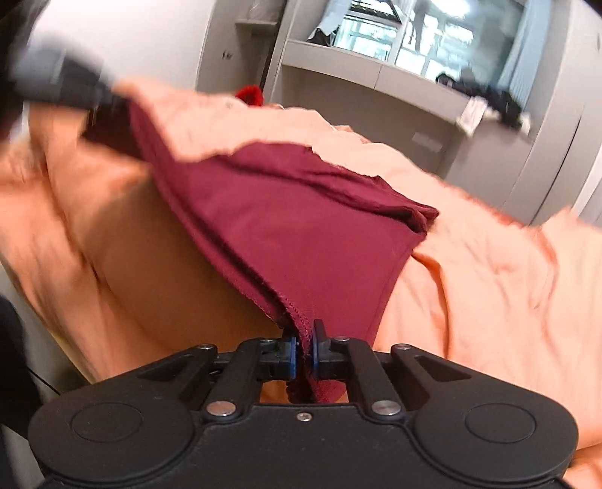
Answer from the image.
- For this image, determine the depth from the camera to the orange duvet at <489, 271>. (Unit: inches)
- 16in
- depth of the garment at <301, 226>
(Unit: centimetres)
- 31cm
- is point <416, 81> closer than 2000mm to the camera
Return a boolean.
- True
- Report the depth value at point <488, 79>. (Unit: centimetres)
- 177cm
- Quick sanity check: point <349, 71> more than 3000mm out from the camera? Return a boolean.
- False
